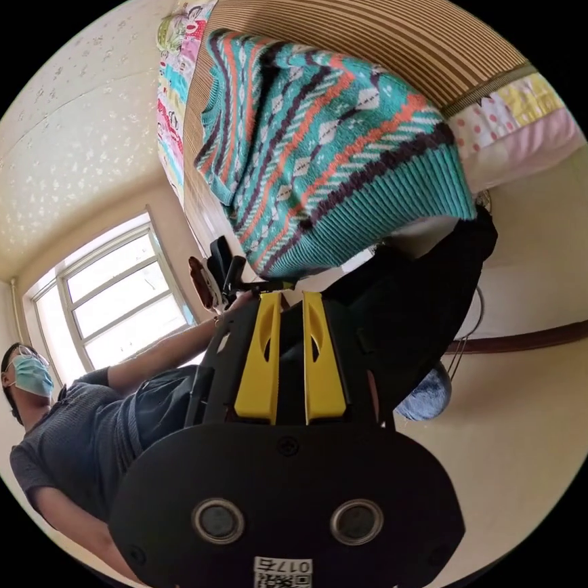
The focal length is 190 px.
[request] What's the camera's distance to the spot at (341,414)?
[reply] Roughly 5.7cm
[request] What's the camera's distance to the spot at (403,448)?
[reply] Roughly 4.0cm
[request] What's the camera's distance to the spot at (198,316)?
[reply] Roughly 153.5cm
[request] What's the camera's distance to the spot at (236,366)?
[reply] Roughly 7.1cm
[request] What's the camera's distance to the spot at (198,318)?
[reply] Roughly 153.8cm
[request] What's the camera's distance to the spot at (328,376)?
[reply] Roughly 6.9cm
